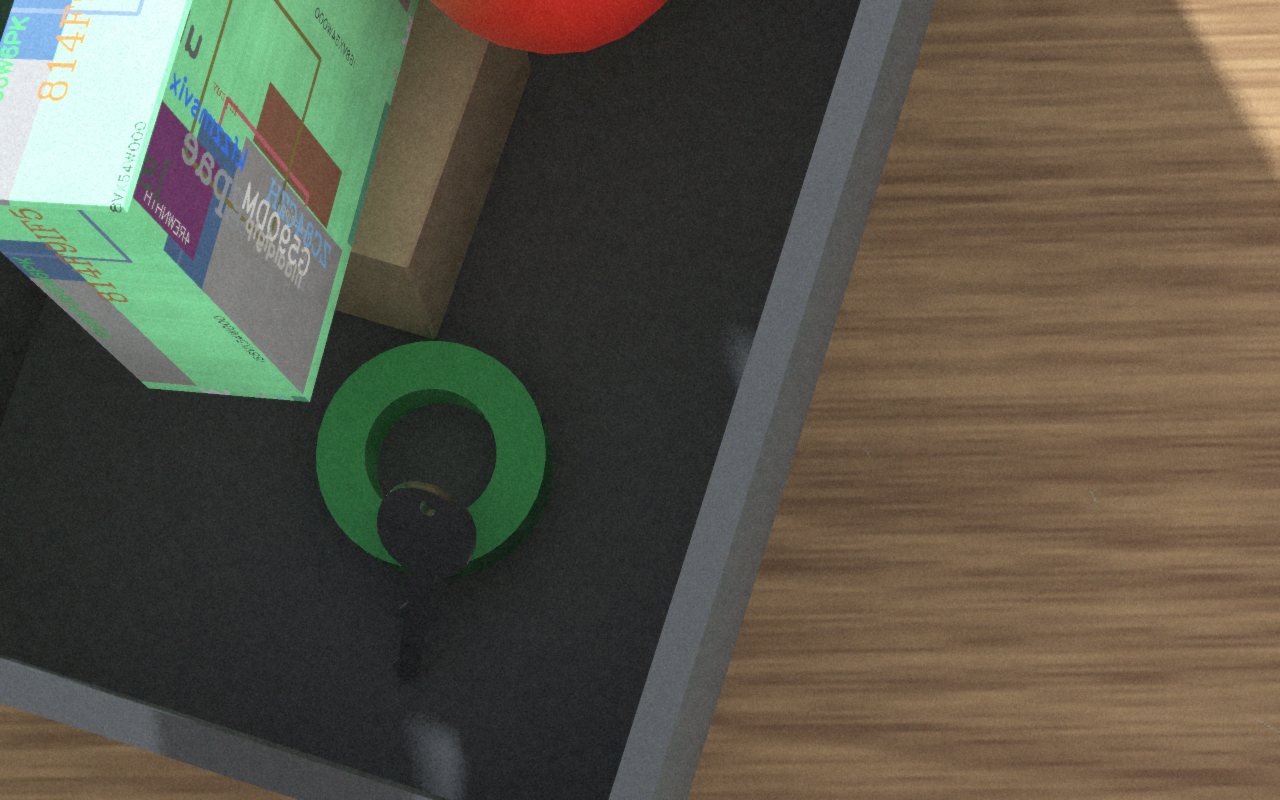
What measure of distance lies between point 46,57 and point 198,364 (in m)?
0.08

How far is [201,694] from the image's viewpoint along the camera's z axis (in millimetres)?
660

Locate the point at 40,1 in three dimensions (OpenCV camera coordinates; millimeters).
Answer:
(-116, -77, 520)

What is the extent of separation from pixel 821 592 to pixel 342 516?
11.8cm

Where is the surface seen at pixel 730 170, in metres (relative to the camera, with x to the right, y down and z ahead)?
(0.023, -0.057, 0.675)

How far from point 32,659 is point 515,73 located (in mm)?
187

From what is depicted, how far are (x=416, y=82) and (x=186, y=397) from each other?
4.29 inches

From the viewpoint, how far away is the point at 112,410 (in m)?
0.67

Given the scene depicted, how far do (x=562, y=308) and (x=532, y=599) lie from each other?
0.07 m

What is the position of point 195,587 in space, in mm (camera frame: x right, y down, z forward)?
(-110, 46, 665)

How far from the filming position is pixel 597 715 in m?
0.65

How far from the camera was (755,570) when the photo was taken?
64.7cm

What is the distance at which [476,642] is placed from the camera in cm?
65.8

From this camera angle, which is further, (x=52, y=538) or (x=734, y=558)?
(x=52, y=538)

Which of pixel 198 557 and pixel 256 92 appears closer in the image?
pixel 256 92

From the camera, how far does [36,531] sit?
2.198ft

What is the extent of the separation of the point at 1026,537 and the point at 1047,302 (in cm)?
5.9

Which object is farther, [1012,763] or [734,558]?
[1012,763]

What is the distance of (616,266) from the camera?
672mm

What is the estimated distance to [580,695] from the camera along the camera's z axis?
65.4cm

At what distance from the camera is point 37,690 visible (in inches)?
21.43
